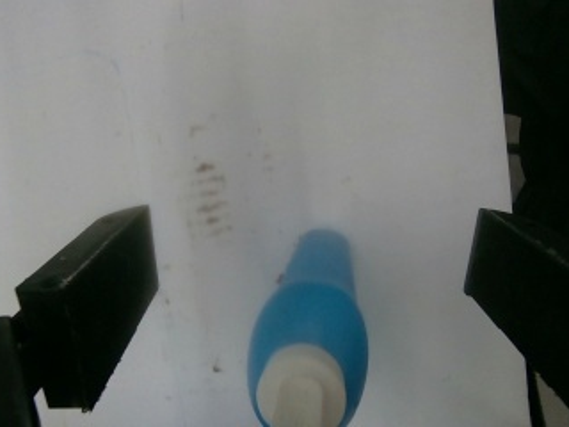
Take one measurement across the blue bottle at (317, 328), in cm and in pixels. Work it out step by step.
Real span ≈ 4.7 cm
Endpoints: (255, 328), (365, 328)
Apparent span = 365 − 255 = 110 px
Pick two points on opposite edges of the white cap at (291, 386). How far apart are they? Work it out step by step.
Real span ≈ 3.1 cm
Endpoints: (258, 386), (344, 386)
Apparent span = 344 − 258 = 86 px
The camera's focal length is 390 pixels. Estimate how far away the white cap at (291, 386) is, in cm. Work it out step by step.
Distance = focal length × real span / apparent span = 390 × 3.1 / 86 = 14.1 cm
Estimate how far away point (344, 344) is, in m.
0.15
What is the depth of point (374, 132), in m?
0.30
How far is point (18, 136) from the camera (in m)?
0.35
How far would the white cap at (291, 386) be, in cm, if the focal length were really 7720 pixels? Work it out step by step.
Distance = focal length × real span / apparent span = 7720 × 3.1 / 86 = 278.3 cm
